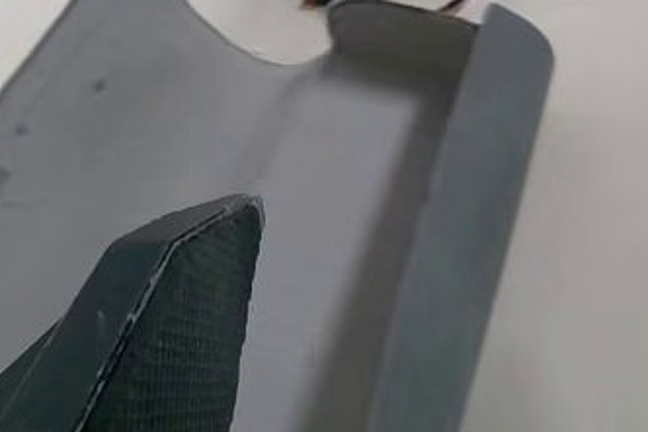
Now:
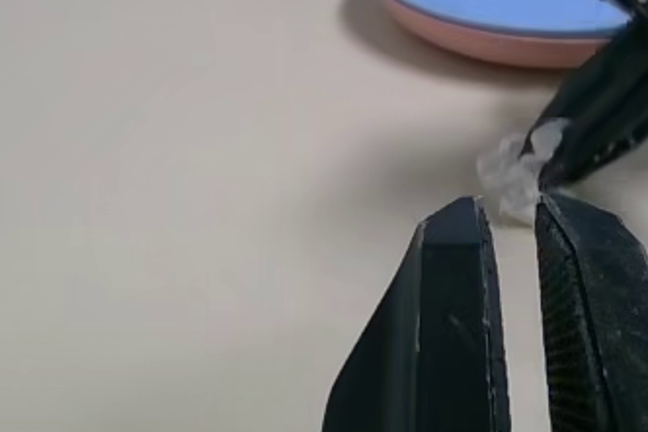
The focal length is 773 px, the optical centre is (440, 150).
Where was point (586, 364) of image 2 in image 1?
on the gripper
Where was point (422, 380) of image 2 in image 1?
on the gripper
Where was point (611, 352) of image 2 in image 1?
on the gripper
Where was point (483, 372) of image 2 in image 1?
on the gripper
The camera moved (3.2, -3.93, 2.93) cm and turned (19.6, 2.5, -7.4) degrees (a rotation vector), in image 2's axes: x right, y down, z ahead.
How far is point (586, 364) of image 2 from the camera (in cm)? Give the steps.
Match in image 1: it moves with the camera, so can't triangulate
Estimated depth ≈ 6.7 cm
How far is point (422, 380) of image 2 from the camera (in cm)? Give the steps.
Match in image 1: it moves with the camera, so can't triangulate
Estimated depth ≈ 6.4 cm
